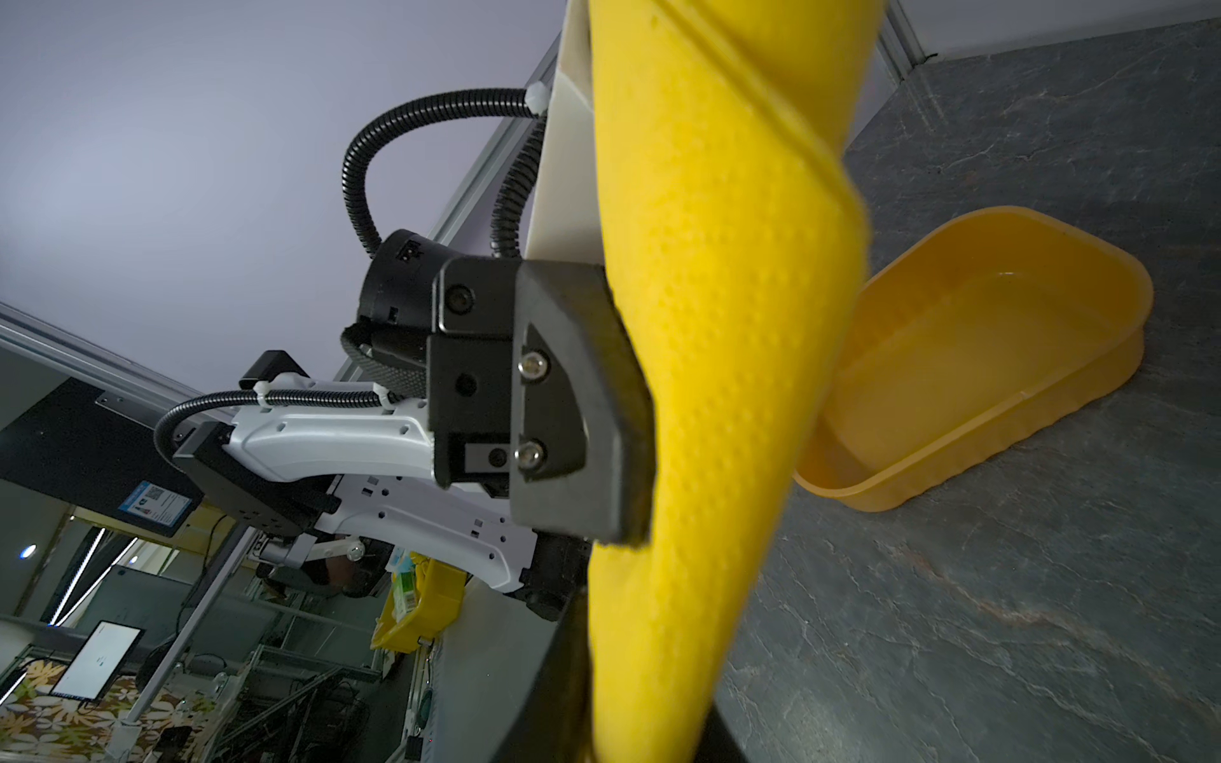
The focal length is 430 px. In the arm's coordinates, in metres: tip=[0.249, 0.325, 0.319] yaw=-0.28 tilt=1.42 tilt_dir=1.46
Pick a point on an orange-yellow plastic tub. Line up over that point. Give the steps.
Orange-yellow plastic tub: at (998, 324)
Going straight down, the gripper lands: below the picture
Error right in the picture ≈ 0.141 m
Error up in the picture ≈ 0.250 m
Picture right, in the arm's axes = (cos(yaw), sin(yaw)) = (cos(-0.28), sin(-0.28)) = (0.961, -0.276)
Picture up, in the arm's axes = (-sin(yaw), cos(yaw)) = (0.276, 0.961)
Move = error right × picture right + error up × picture up = 0.141 × (0.961, -0.276) + 0.250 × (0.276, 0.961) = (0.205, 0.201) m
Target = tip + move = (0.249, 0.325) + (0.205, 0.201) = (0.454, 0.526) m
Distance to move = √(0.205² + 0.201²) = 0.287 m
Already lined up (within 0.02 m)? 0.287 ≥ 0.02, so no
